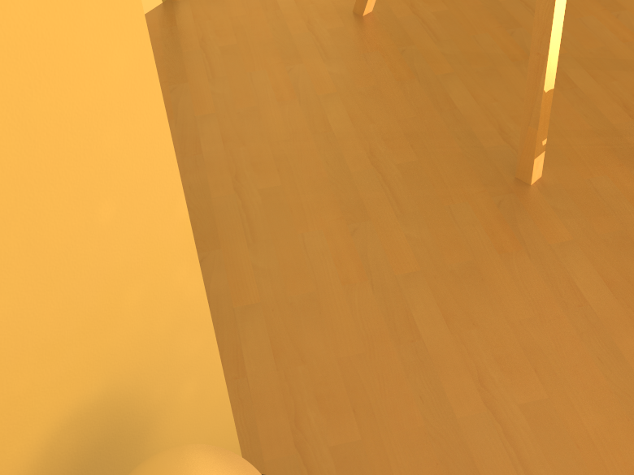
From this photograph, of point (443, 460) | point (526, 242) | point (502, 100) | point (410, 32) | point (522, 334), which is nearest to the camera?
point (443, 460)

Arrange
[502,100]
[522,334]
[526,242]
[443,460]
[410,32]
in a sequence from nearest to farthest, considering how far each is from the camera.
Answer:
1. [443,460]
2. [522,334]
3. [526,242]
4. [502,100]
5. [410,32]

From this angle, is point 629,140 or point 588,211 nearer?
point 588,211

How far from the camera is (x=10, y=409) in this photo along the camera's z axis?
78 cm

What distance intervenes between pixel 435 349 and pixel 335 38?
53.5 inches

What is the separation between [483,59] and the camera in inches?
93.9

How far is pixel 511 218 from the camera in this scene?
72.5 inches

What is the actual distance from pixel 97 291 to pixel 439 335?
36.5 inches

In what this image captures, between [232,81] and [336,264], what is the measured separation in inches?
35.3

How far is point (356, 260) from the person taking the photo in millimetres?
1758

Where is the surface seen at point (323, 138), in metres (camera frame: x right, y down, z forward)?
(0.02, -0.29, 2.12)

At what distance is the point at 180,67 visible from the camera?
2.43 meters

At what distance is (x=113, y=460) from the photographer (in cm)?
100

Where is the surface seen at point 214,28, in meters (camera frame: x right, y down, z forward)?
(-0.37, -0.76, 2.61)

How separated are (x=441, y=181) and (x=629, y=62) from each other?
863 millimetres

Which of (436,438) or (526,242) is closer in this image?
(436,438)

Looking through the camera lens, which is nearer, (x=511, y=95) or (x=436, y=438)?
(x=436, y=438)

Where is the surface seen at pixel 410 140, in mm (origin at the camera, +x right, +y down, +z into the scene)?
(268, -282, 2093)

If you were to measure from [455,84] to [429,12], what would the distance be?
475 mm

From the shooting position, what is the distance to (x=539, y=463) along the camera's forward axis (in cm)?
136

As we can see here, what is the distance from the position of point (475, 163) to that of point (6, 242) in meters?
1.52

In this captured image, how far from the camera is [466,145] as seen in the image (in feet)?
6.77

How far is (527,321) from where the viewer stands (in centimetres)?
161
